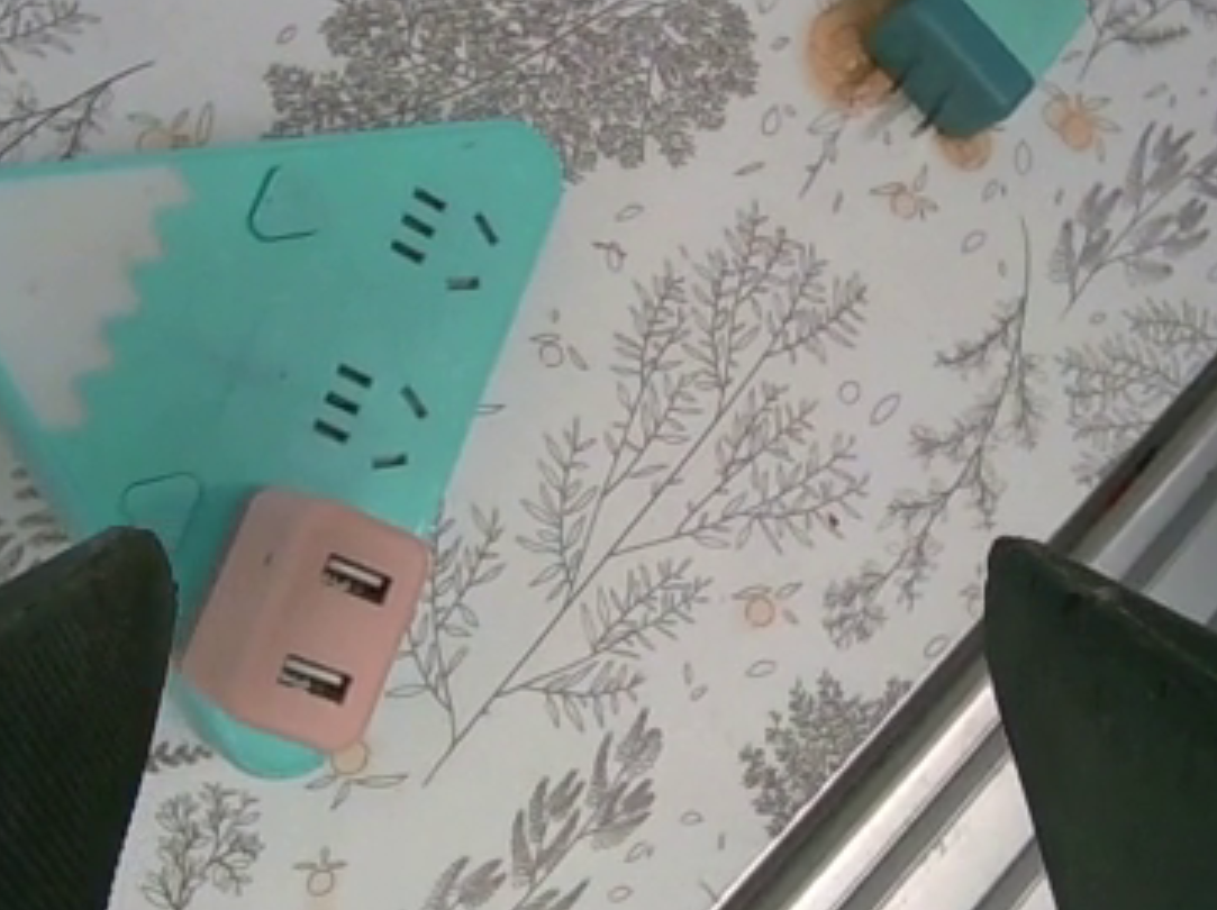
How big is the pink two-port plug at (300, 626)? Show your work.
Actual span ≈ 3.9 cm
Endpoints: (257, 729), (350, 508)
Span in the image = √((350 - 257)² + (729 - 508)²) = 240 px
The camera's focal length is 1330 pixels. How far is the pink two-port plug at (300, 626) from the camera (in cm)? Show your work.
Depth = focal length × actual span / span in the image = 1330 × 3.9 / 240 = 21.6 cm
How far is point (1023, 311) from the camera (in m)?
0.368
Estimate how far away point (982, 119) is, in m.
0.355
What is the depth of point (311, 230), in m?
0.272
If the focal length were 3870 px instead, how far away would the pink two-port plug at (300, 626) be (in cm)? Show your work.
Depth = focal length × actual span / span in the image = 3870 × 3.9 / 240 = 62.9 cm
